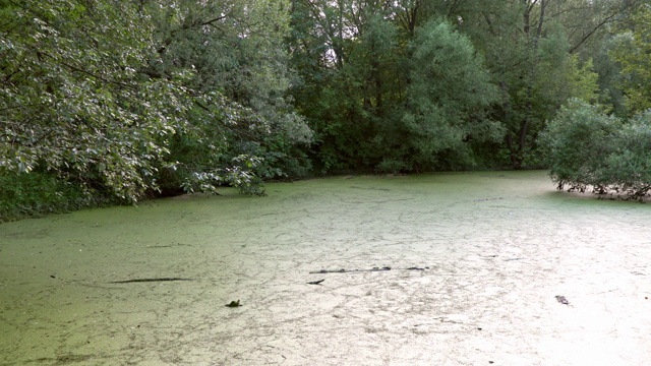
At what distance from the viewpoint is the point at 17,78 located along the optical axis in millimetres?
2949

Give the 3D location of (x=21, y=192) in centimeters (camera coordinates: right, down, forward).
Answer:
(-355, 11, 589)

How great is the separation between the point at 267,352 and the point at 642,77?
1221 centimetres

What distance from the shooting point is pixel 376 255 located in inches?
152

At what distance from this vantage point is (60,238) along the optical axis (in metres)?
4.52

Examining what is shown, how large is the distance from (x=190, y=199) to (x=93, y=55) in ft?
14.7

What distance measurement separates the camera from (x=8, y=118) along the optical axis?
2.48m

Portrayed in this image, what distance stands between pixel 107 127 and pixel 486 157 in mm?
12690

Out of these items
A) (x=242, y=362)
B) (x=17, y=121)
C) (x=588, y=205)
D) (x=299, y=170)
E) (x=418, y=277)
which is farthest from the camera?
(x=299, y=170)

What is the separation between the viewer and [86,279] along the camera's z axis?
10.6 feet

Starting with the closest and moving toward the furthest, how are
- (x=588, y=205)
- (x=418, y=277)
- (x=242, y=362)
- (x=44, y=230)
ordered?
(x=242, y=362) → (x=418, y=277) → (x=44, y=230) → (x=588, y=205)

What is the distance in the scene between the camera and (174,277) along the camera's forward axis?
328cm

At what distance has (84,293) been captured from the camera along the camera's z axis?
2928 mm

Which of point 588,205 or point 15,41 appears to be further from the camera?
point 588,205

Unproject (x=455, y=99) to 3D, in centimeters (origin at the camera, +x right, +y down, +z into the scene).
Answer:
(295, -191, 1146)

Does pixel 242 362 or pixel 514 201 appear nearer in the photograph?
pixel 242 362

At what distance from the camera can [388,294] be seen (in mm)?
2908

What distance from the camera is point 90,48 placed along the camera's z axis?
3379 millimetres

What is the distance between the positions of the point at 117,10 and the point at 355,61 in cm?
869

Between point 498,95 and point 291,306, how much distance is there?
1087 cm

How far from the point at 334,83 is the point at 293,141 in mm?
3302

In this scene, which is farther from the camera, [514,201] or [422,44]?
[422,44]

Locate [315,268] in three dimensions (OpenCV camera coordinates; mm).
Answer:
(-67, 592, 3471)
